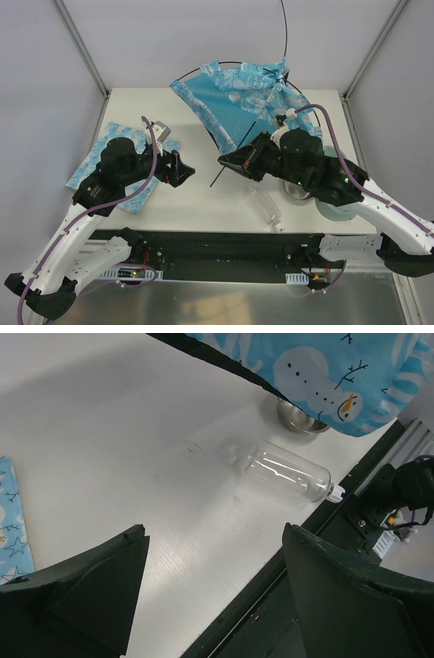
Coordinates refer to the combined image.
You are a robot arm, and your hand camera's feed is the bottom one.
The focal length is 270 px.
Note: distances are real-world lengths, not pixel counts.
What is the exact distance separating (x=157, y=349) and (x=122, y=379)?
100mm

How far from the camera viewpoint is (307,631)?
4.41 inches

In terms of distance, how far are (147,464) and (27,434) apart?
17.8cm

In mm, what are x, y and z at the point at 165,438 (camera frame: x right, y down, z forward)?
(-91, -106, 457)

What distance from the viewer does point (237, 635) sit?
402 millimetres

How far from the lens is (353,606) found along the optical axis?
0.244 feet

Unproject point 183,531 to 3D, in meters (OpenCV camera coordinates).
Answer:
(-0.056, 0.049, 0.420)

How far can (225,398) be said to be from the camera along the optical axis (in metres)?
0.520

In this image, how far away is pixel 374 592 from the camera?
64 millimetres

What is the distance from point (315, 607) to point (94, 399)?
1.521ft

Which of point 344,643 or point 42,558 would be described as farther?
point 42,558

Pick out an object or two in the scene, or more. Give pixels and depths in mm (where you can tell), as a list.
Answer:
- clear bottle (288,472)
- steel bowl (298,417): 555 mm

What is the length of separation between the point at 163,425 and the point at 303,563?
0.403 m

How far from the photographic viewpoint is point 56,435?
1.320 ft

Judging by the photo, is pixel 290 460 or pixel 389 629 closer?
pixel 389 629

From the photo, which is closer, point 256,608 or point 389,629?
point 389,629

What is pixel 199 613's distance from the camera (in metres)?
0.392

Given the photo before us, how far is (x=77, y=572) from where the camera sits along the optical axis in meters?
0.081
